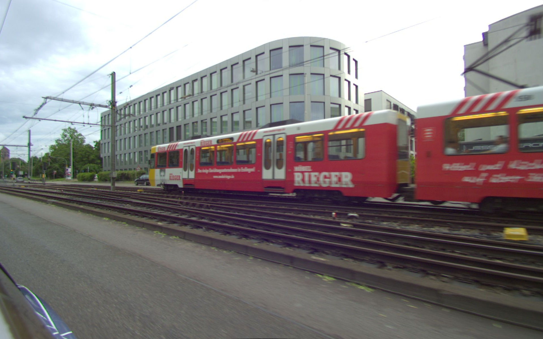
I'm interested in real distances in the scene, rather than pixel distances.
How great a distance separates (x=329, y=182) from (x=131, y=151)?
62.2m

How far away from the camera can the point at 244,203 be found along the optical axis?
13.3 meters

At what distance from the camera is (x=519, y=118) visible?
29.9 feet

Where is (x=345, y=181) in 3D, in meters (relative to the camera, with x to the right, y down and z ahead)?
(2.92, 0.48, 10.53)

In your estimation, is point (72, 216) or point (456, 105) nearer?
point (456, 105)

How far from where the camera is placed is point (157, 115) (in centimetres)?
5707

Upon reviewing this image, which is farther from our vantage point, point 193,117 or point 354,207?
point 193,117

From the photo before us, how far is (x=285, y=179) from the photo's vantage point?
12550 mm

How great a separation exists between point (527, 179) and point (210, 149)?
1376 cm

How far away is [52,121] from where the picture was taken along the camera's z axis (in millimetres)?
22686

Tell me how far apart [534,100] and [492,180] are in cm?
214

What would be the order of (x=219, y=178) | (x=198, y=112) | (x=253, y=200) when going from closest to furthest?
(x=253, y=200)
(x=219, y=178)
(x=198, y=112)

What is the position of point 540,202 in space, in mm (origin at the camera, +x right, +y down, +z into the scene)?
(6931, 828, 7171)

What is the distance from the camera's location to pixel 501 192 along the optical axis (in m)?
7.53

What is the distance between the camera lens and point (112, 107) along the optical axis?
25968 mm

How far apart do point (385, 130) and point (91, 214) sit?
11.8 meters

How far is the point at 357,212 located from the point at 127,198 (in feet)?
46.7

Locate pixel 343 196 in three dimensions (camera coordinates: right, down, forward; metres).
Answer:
(2.95, 1.04, 10.91)

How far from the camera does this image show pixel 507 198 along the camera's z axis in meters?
7.44

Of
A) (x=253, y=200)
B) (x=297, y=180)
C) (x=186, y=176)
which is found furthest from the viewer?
(x=186, y=176)

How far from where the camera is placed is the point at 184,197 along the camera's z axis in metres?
16.0

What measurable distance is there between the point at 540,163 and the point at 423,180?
110 inches
